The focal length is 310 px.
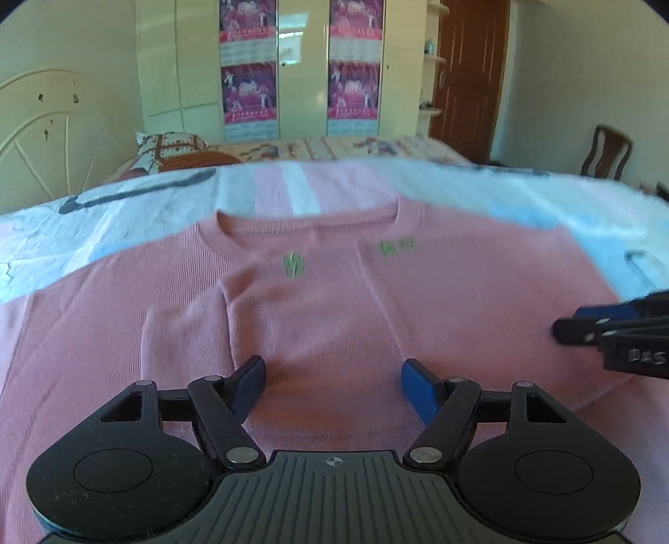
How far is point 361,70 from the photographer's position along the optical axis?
1.817 metres

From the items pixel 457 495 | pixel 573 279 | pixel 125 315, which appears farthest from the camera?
pixel 573 279

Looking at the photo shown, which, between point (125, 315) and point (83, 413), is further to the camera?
point (125, 315)

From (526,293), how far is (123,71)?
218.6 centimetres

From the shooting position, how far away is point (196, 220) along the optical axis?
0.889 ft

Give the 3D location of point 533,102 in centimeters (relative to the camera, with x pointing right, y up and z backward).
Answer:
(190.0, 180.5, -215.8)

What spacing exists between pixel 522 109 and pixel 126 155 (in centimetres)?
335.5

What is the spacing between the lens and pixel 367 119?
207.2 cm

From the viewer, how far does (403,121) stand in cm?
212.9

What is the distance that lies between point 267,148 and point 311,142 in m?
0.235

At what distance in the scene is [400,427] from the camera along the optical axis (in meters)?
0.127

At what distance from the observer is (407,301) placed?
187 millimetres

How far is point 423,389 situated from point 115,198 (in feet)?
1.316

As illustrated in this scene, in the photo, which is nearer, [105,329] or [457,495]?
[457,495]

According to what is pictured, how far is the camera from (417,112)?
2102 mm

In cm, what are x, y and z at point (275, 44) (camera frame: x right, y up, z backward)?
(-38.8, 161.3, -156.9)

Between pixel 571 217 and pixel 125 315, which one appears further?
pixel 571 217

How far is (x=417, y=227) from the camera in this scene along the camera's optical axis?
257 mm

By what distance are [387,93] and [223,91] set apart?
1.171 m

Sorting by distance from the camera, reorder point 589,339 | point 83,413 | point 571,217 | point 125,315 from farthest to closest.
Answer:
point 571,217 > point 125,315 > point 589,339 > point 83,413

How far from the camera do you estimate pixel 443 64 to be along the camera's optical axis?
2189 mm

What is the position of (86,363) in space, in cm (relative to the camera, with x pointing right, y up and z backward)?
(-14.5, -4.2, -13.8)

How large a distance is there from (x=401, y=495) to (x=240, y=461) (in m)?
0.034
